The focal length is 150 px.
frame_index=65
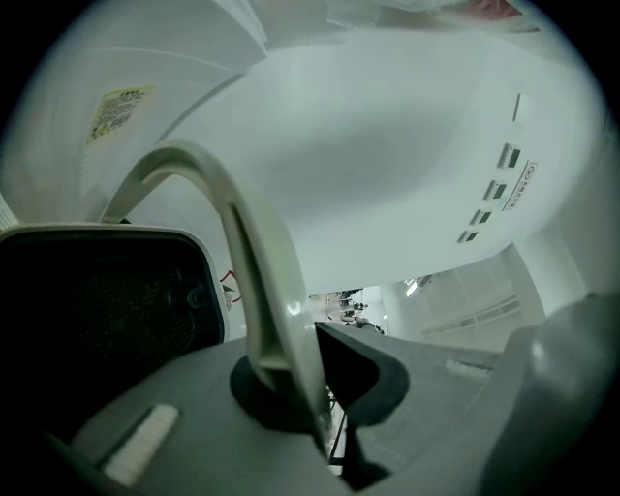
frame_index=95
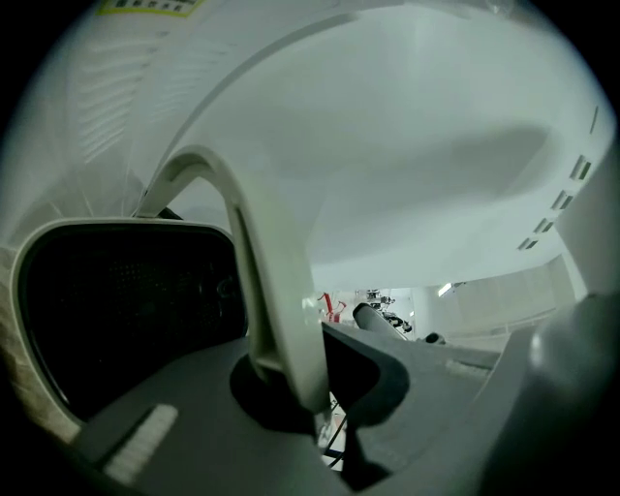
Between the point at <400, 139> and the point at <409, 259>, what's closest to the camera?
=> That would be the point at <400, 139>.
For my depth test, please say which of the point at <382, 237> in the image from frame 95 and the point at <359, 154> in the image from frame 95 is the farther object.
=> The point at <382, 237> in the image from frame 95 sits farther back.
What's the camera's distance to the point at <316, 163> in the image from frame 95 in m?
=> I'd estimate 0.250 m.
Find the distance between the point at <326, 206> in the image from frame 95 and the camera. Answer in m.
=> It's 0.341 m away.
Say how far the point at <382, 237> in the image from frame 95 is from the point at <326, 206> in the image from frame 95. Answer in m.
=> roughly 0.199 m
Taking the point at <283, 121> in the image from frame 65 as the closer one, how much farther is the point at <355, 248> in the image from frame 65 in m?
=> Depth difference is 0.325 m.
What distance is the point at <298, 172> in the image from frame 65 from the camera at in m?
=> I'd estimate 0.295 m.
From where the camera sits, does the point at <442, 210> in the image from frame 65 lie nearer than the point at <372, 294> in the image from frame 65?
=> Yes
